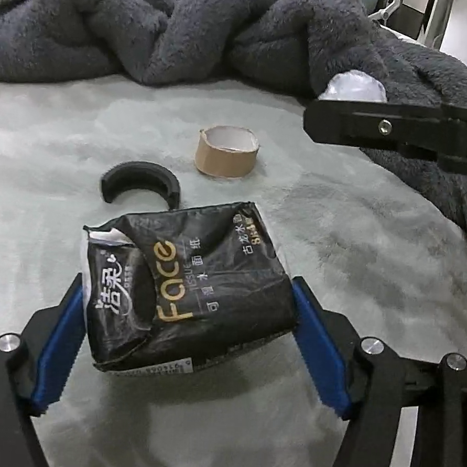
**If a second camera were placed far out along the first camera's view direction, facing back at it, which object would it see as more distant, the black tissue pack or the cardboard tape core?
1. the black tissue pack 2. the cardboard tape core**
1

**Subtracting the camera distance of the black tissue pack from that of the cardboard tape core, is the result positive or negative?
1. negative 2. positive**
2

